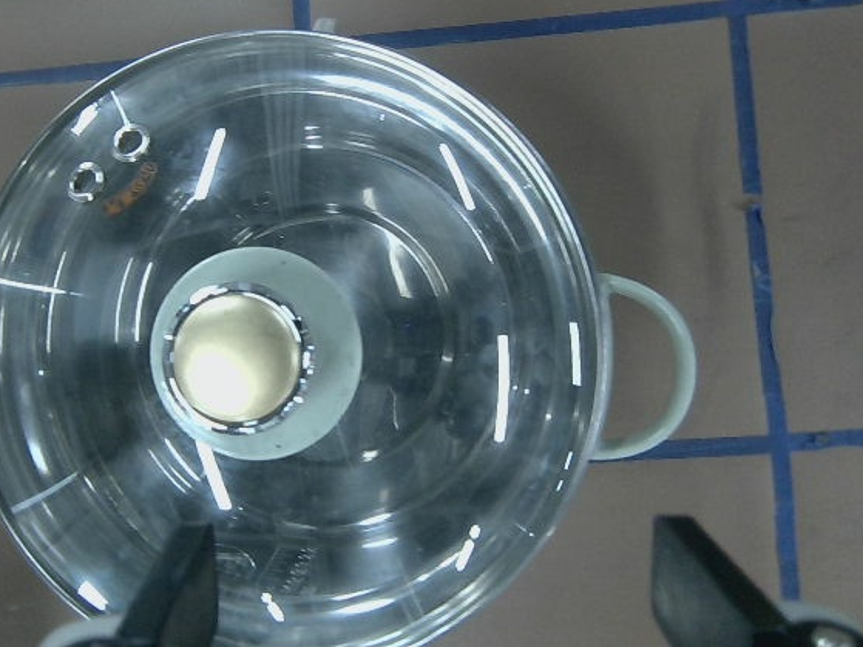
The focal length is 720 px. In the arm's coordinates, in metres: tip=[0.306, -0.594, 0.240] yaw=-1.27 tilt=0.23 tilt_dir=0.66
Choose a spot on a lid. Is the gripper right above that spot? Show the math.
Lid: at (281, 306)
Where the gripper would land: (434, 438)
Gap right in the image: about -0.043 m
Gap up in the image: about 0.055 m
Image right, in the arm's axes = (cos(yaw), sin(yaw)) = (cos(-1.27), sin(-1.27)) = (0.296, -0.955)
Image up, in the arm's axes = (-sin(yaw), cos(yaw)) = (0.955, 0.296)
Move = gap right * image right + gap up * image up = -0.043 * (0.296, -0.955) + 0.055 * (0.955, 0.296) = (0.040, 0.057) m
Target = tip + move = (0.306, -0.594) + (0.040, 0.057) = (0.346, -0.537) m
Distance to move = sqrt(0.040^2 + 0.057^2) = 0.070 m
Lined up (within 0.02 m)? 0.070 >= 0.02, so no
